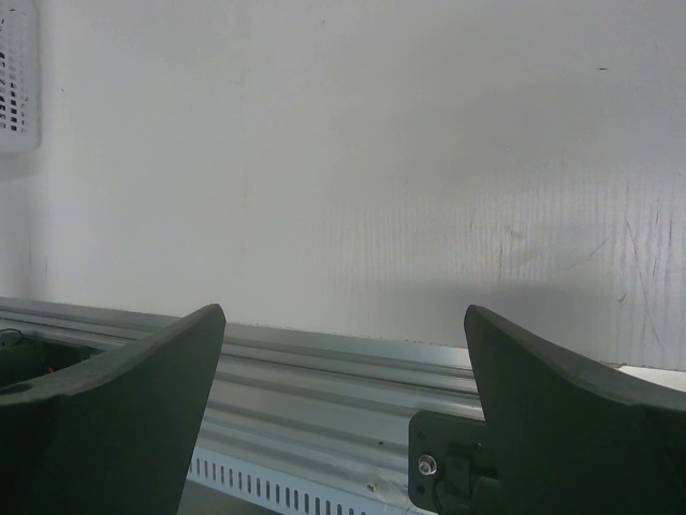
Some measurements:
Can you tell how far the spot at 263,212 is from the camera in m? Approx. 0.379 m
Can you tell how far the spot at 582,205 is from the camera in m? Approx. 0.263 m
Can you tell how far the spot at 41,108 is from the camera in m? Approx. 0.546 m
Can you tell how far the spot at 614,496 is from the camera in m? Approx. 0.067 m
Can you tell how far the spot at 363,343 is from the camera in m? Approx. 0.334 m
